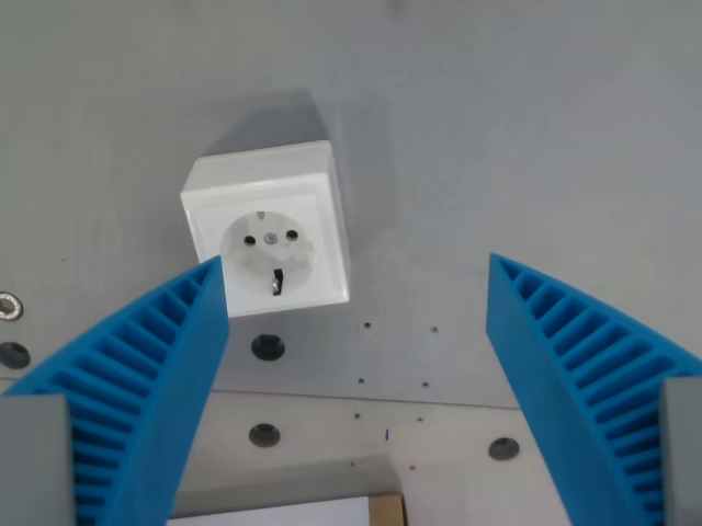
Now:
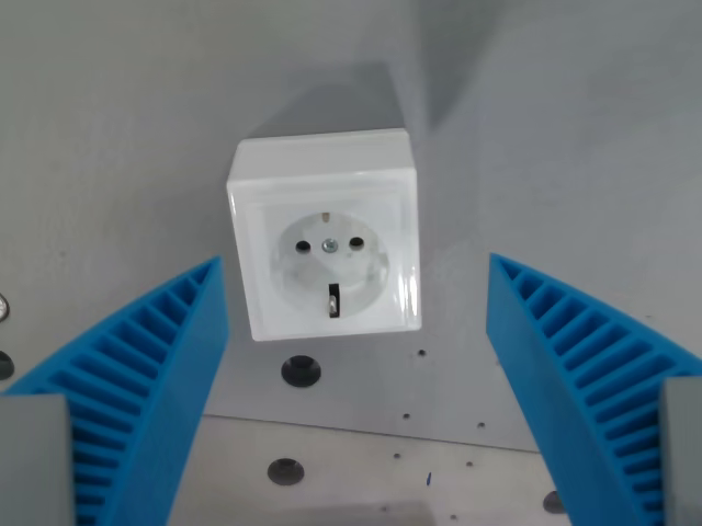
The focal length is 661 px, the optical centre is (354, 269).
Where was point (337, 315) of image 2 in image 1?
[278, 293]
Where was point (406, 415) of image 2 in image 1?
[361, 380]
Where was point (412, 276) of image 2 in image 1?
[336, 259]
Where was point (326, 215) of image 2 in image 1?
[261, 213]
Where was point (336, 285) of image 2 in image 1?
[279, 270]
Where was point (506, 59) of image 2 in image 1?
[404, 79]
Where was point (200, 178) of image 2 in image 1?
[167, 190]
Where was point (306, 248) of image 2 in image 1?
[252, 241]
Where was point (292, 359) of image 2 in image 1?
[260, 338]
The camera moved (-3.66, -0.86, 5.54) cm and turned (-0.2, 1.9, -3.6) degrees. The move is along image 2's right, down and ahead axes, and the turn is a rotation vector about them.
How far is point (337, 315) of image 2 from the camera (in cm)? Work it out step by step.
Same point in image 1: (278, 293)
Lens distortion: small
Without the rotation = (278, 293) rotated by (0.2, -1.9, 3.6) degrees = (254, 285)
Disparity in x = 254 - 337 = -83 px
Pixels from centre = 254 - 354 = -100 px
Depth = (focal length · move right - pixels from centre · move ahead) / disparity = (661 · (-3.66) - (-100) · 5.54) / (-83) = (-2419.26 - (-554)) / (-83) = -1865.26 / (-83) = 22.5 cm
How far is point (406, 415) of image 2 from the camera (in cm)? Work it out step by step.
Same point in image 1: (361, 380)
Lens distortion: small
Without the rotation = (361, 380) rotated by (0.2, -1.9, 3.6) degrees = (332, 377)
Disparity in x = 332 - 406 = -74 px
Pixels from centre = 332 - 354 = -22 px
Depth = (focal length · move right - pixels from centre · move ahead) / disparity = (661 · (-3.66) - (-22) · 5.54) / (-74) = (-2419.26 - (-121.88)) / (-74) = -2297.38 / (-74) = 31.0 cm
